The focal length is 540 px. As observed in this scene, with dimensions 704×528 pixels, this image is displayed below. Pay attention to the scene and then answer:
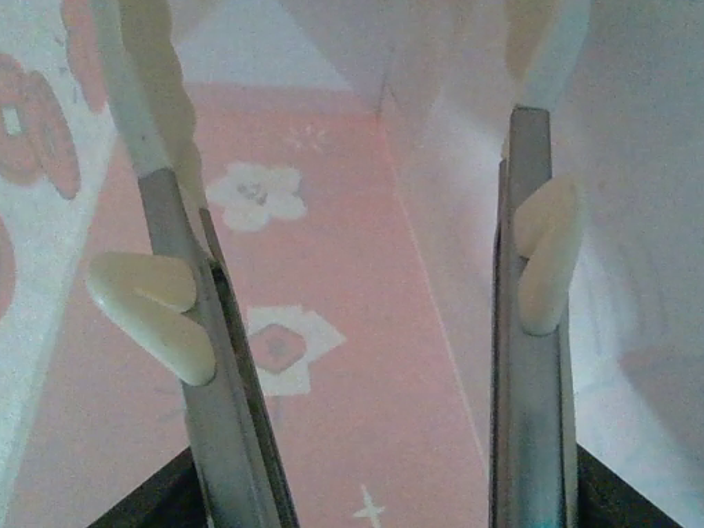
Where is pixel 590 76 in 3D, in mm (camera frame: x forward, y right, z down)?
(141, 63, -50)

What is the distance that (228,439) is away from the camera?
0.076 m

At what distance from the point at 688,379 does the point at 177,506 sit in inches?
4.33

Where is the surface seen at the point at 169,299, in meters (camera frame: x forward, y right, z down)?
(0.082, -0.027, 0.005)

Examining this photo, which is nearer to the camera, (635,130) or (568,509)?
(568,509)

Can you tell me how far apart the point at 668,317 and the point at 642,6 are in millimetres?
74

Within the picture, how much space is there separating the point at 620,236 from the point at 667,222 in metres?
0.013

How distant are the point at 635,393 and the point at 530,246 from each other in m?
0.071

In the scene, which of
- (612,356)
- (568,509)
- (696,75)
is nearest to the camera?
(568,509)

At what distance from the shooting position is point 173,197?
0.307 ft

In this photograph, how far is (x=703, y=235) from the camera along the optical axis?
11.5cm

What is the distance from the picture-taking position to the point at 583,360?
5.73 inches

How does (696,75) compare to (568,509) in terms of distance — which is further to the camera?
(696,75)

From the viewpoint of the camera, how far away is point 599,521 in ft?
0.234

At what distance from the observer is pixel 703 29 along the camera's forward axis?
0.114 metres

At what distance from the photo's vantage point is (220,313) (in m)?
0.084

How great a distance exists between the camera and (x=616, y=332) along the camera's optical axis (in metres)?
0.136

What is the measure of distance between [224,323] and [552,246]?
2.04 inches

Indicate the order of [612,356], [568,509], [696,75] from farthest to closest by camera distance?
[612,356] → [696,75] → [568,509]

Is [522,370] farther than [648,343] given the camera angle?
No

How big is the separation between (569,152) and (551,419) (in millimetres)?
96

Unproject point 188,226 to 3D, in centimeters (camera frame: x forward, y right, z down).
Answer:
(9.1, -2.7, -0.6)

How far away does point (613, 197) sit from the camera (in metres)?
0.136
